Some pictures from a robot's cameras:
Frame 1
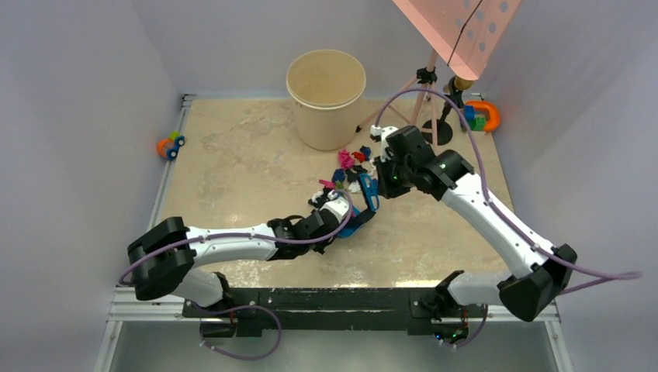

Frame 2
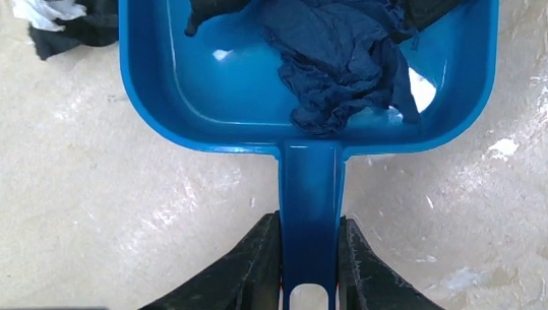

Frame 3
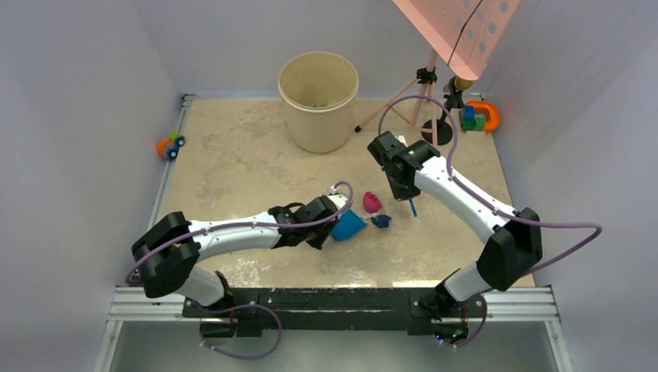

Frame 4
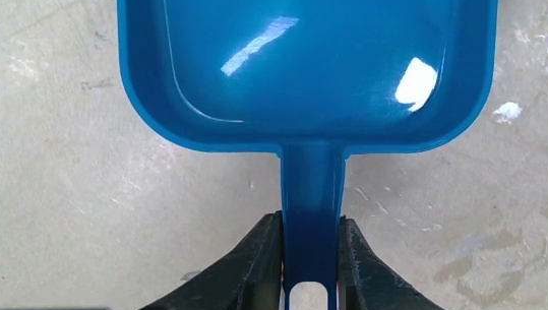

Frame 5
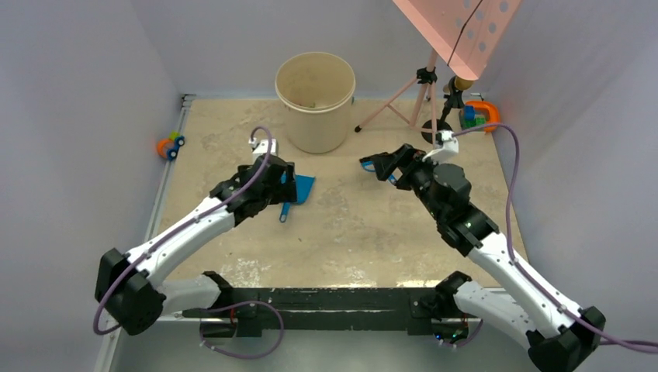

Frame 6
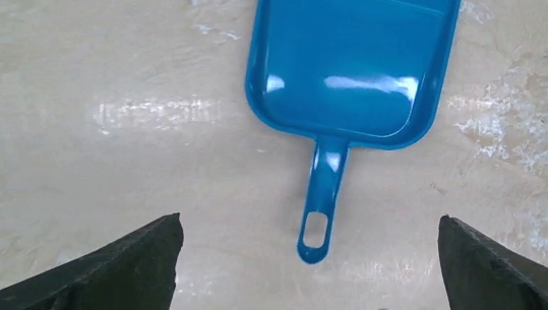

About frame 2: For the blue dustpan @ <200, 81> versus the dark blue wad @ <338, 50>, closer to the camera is the dark blue wad.
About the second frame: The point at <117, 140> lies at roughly 201 mm from the camera.
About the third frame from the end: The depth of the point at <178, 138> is 136 mm.
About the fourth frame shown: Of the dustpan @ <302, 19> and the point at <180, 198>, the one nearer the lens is the dustpan @ <302, 19>.
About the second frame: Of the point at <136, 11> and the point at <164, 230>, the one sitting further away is the point at <164, 230>.
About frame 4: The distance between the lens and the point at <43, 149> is 192 mm.
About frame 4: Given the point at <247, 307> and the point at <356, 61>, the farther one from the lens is the point at <356, 61>.
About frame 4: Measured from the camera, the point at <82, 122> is 187 mm away.
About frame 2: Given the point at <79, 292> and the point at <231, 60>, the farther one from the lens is the point at <79, 292>.
